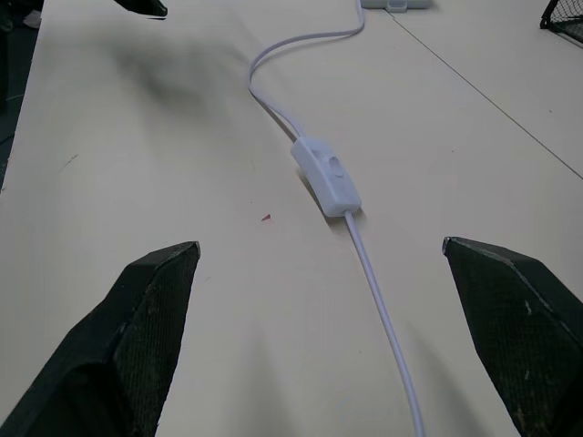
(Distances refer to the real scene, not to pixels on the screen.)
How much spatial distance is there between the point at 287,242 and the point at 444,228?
0.100m

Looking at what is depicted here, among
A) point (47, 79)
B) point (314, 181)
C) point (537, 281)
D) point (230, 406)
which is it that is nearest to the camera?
point (537, 281)

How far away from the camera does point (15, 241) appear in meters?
0.203

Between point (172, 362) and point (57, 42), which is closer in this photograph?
point (172, 362)

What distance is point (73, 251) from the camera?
20.1 cm

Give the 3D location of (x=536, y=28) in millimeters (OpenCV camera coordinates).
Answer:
(296, -227, 422)

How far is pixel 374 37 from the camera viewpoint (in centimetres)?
38.5

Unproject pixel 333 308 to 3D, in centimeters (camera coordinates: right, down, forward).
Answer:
(2.4, 4.6, 18.6)

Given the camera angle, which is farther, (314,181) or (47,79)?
(47,79)

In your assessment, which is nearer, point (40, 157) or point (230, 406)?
point (230, 406)

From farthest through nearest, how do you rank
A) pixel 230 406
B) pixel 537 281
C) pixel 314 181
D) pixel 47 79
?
pixel 47 79 > pixel 314 181 > pixel 230 406 > pixel 537 281

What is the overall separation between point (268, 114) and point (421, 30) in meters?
0.237

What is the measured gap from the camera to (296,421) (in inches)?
6.01

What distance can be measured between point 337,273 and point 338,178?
0.058 meters

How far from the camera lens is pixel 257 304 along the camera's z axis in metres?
0.186

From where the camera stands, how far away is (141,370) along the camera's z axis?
2.55 inches

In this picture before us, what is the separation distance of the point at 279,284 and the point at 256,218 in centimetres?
4.8

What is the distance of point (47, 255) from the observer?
0.652 feet

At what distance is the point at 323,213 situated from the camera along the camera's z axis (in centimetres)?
22.7

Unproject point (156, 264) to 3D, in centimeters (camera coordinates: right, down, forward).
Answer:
(-2.8, 1.0, 7.7)

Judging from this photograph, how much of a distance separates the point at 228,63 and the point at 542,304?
330mm

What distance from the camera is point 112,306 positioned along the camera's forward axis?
6.5 cm

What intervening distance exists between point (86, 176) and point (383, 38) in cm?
32.5
